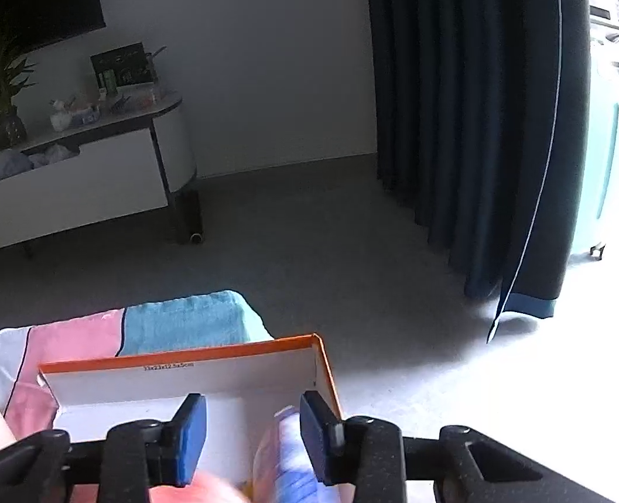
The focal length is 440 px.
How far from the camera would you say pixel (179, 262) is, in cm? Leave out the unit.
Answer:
122.2
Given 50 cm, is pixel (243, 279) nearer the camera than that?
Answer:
no
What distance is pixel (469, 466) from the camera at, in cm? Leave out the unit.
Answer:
7.1
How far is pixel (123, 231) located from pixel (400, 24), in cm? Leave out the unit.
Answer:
110.6
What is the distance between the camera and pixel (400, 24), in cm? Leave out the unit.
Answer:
111.2
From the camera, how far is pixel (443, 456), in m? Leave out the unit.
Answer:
0.081
